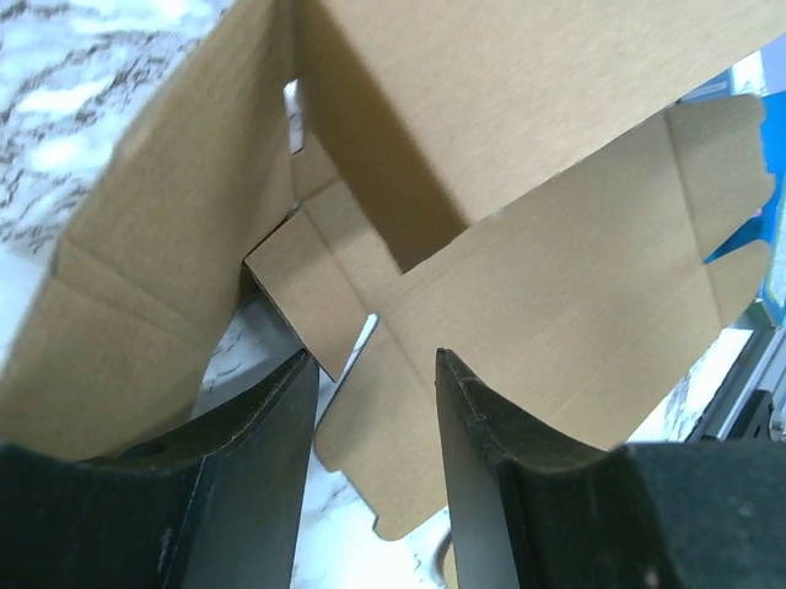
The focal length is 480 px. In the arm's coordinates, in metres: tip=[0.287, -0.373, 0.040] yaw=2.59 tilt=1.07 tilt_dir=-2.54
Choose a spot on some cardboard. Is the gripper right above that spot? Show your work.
Cardboard: at (448, 104)
Going straight down, the gripper lands at: (340, 357)
Error right in the image: about -0.036 m (measured in the arm's xy plane; from this camera angle, the point appears right of the landing spot)
Error up in the image: about 0.044 m
Image right, in the arm's axes = (cos(yaw), sin(yaw)) = (cos(2.59), sin(2.59)) = (-0.852, 0.524)
Image up, in the arm's axes = (-sin(yaw), cos(yaw)) = (-0.524, -0.852)
Move = error right * image right + error up * image up = -0.036 * (-0.852, 0.524) + 0.044 * (-0.524, -0.852) = (0.008, -0.056) m
Goal = tip + move = (0.287, -0.373) + (0.008, -0.056) = (0.295, -0.429) m
Distance to move = sqrt(0.008^2 + (-0.056)^2) = 0.057 m
Lined up (within 0.02 m)? 0.057 >= 0.02, so no
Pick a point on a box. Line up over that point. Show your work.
Box: at (577, 293)
Going straight down, the gripper lands at: (340, 357)
Error right in the image: about 0.121 m
Error up in the image: about 0.026 m
Image right, in the arm's axes = (cos(yaw), sin(yaw)) = (cos(2.59), sin(2.59)) = (-0.852, 0.524)
Image up, in the arm's axes = (-sin(yaw), cos(yaw)) = (-0.524, -0.852)
Move = error right * image right + error up * image up = 0.121 * (-0.852, 0.524) + 0.026 * (-0.524, -0.852) = (-0.117, 0.041) m
Goal = tip + move = (0.287, -0.373) + (-0.117, 0.041) = (0.170, -0.332) m
Distance to move = sqrt((-0.117)^2 + 0.041^2) = 0.124 m
Already lined up (within 0.02 m)? 0.124 >= 0.02, so no
